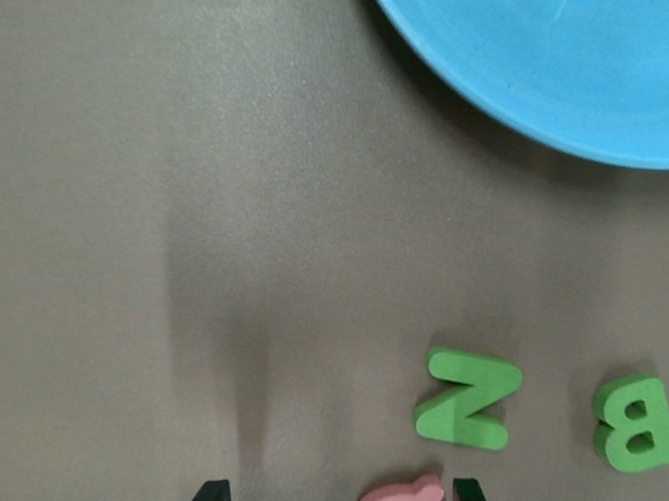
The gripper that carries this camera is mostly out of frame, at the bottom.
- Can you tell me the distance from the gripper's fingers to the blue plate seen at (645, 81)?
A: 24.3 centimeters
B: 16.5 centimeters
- B
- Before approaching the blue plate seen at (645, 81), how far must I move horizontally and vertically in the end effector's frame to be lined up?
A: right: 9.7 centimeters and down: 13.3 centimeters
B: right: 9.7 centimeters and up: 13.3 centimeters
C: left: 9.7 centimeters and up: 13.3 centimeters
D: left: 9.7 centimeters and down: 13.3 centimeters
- B
